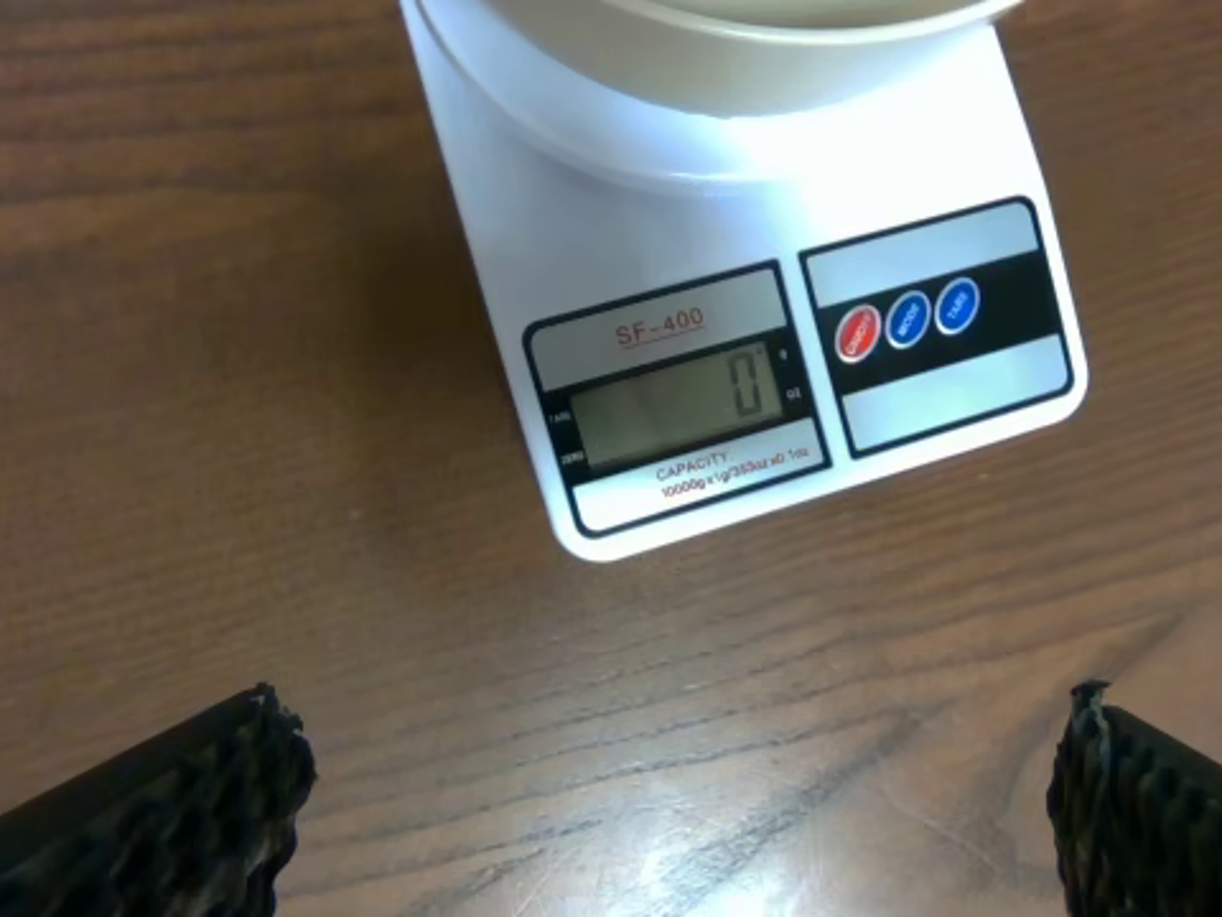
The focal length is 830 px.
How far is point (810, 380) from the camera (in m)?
0.214
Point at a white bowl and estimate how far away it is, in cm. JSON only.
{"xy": [785, 59], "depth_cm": 13.7}
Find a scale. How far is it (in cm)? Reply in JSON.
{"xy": [777, 289], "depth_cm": 21.2}
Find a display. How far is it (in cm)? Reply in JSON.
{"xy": [711, 396], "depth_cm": 21.0}
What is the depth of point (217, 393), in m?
0.213
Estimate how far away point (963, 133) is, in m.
0.219
